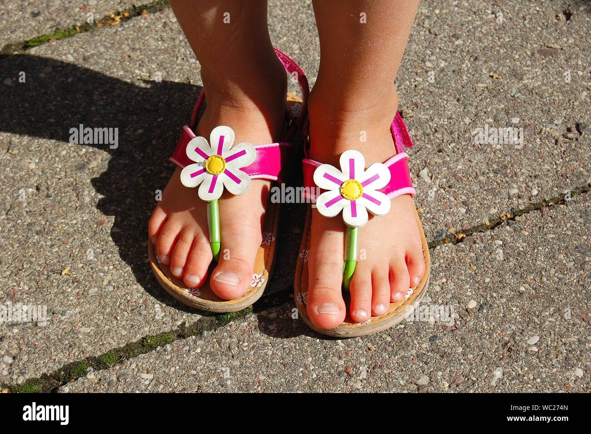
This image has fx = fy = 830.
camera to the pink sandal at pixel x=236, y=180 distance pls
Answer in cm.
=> about 42.9 cm
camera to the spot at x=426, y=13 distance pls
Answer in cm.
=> about 56.9 cm
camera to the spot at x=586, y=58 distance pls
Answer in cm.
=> about 54.2 cm
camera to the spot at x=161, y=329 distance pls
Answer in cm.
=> about 42.4 cm
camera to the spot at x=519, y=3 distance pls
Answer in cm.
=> about 57.5 cm
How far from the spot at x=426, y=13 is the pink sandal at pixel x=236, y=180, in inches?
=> about 8.7 in
